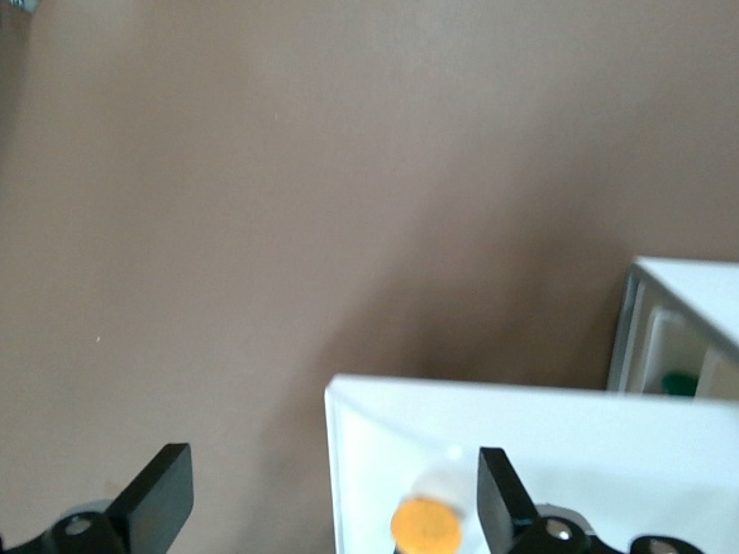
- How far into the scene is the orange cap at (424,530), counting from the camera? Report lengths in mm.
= 260
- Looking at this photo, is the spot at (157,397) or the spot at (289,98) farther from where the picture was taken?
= spot at (157,397)
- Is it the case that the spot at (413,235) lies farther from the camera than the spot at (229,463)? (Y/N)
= N
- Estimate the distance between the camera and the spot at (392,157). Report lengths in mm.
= 429
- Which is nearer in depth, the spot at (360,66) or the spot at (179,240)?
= spot at (360,66)
